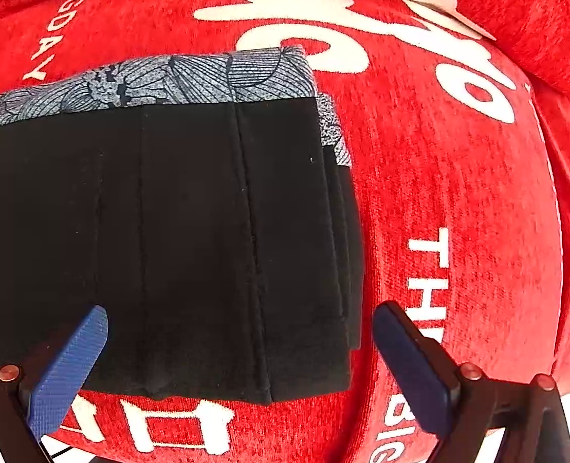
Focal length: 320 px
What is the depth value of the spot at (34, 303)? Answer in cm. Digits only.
12.2
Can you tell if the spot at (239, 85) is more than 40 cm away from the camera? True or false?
false
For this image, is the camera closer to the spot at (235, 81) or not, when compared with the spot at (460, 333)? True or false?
true
